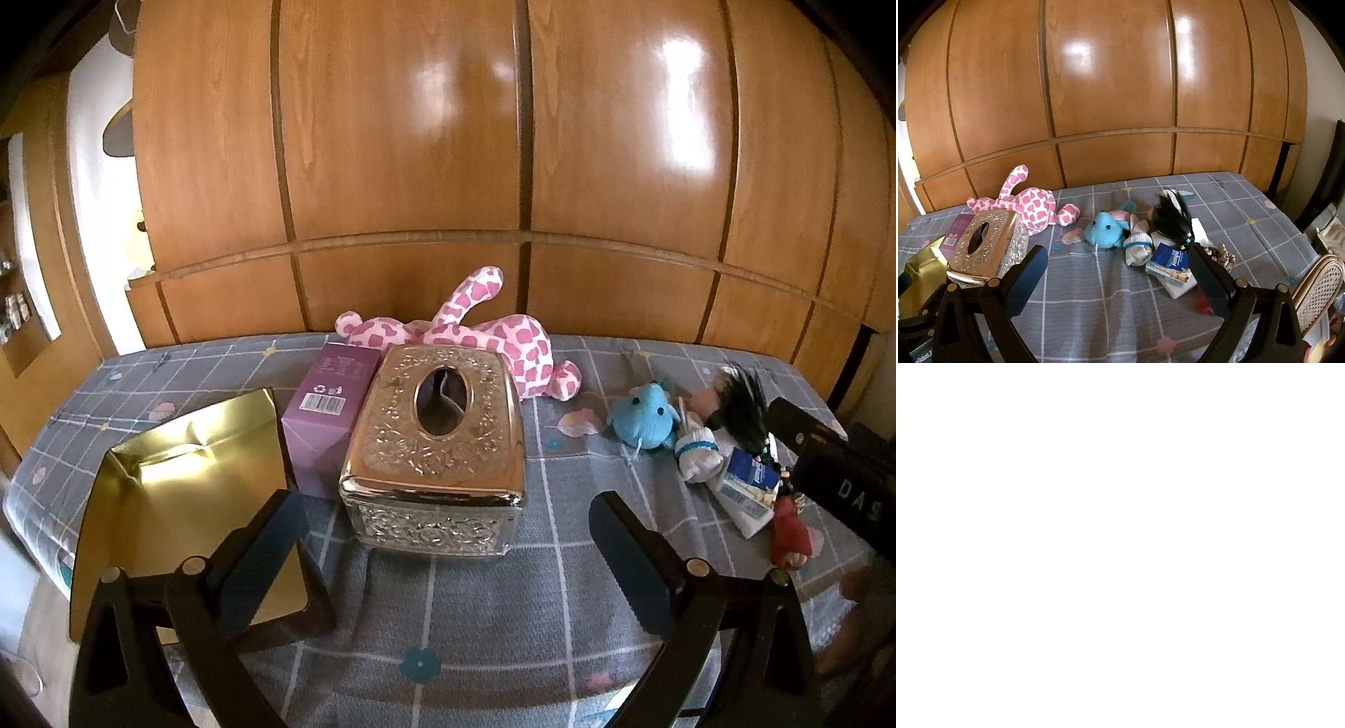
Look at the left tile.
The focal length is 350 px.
**Please identify which of the pink spotted plush at [488, 337] and the purple carton at [325, 414] is nearest the camera.**
purple carton

**Given the black-haired doll at [740, 401] and the grey checked cloth at [460, 628], return the one closer to the camera.**
grey checked cloth

**Depth estimate for the small blue plush at [644, 418], please. Use millimetres. Just the number.**
336

**Which of these is closer to the viewer: the gold tray at [185, 493] or the ornate silver tissue box at [440, 443]?**
ornate silver tissue box

**How wide is the ornate silver tissue box at [440, 443], so I know how far to open the claw, in millimetres? Just the number.**
119

